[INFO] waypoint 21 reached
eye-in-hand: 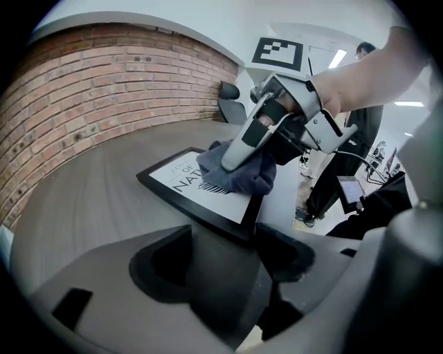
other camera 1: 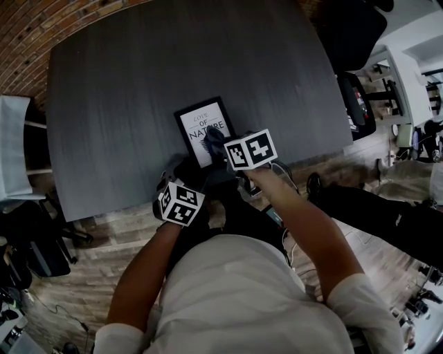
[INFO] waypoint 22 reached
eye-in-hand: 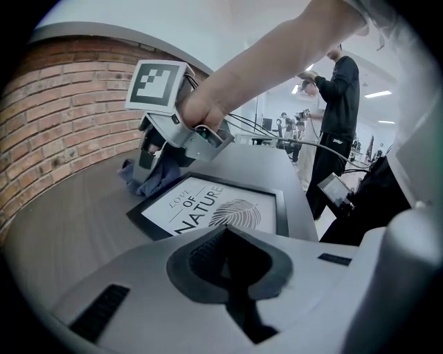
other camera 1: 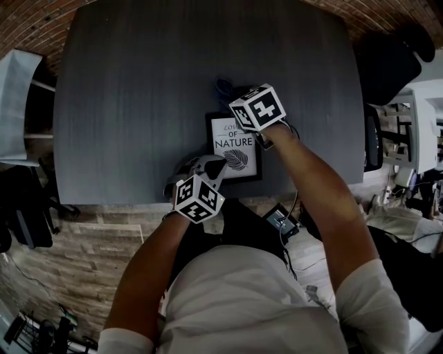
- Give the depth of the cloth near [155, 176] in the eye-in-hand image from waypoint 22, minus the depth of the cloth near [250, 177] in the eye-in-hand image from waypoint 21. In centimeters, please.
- 2.7 cm.
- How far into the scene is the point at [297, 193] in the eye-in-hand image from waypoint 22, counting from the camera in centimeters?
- 19.2 cm.
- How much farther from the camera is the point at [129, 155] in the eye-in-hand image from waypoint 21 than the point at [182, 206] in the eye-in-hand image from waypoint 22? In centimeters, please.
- 10.4 cm.
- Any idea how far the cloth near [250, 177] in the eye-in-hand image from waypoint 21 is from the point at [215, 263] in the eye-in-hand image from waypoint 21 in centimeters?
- 10.4 cm.
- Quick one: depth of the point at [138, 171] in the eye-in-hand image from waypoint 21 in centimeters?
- 18.7 cm.
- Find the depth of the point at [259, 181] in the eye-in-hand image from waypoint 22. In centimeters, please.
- 23.3 cm.
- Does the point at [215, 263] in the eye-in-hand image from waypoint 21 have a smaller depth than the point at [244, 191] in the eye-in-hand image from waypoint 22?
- Yes.
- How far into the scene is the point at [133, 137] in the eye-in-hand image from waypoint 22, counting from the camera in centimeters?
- 49.5 cm.
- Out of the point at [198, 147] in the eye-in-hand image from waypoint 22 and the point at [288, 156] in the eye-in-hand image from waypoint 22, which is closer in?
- The point at [198, 147] in the eye-in-hand image from waypoint 22.
